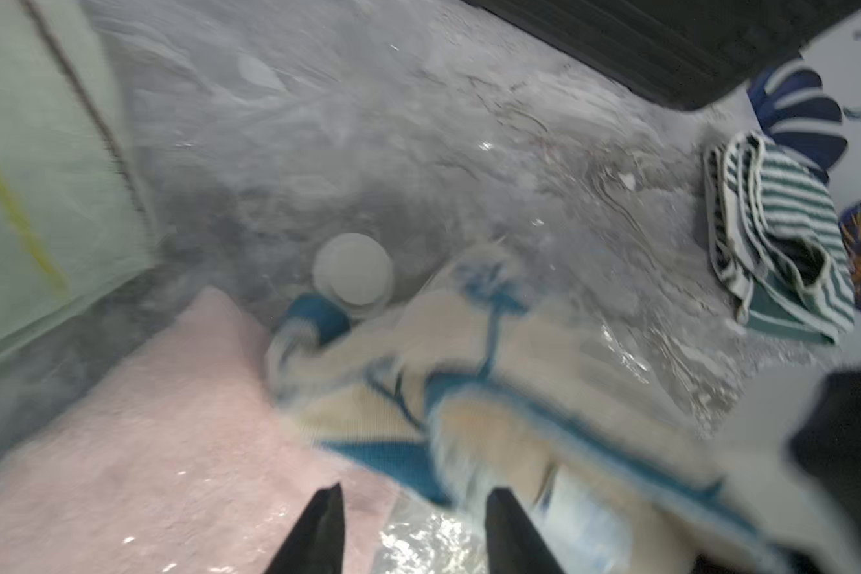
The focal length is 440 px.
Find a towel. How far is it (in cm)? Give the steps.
Position in the image: (776, 242)
Edge pixels: (755, 133), (793, 338)
Apparent size = √((793 − 755)² + (338 − 133)²) = 208 px
Actual size ≈ 21.7 cm
Depth = focal length × actual size ÷ apparent size = 440 × 21.7 ÷ 208 = 45.9 cm
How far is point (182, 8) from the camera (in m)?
0.30
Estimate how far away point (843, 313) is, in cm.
46.8
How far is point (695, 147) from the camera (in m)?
0.51
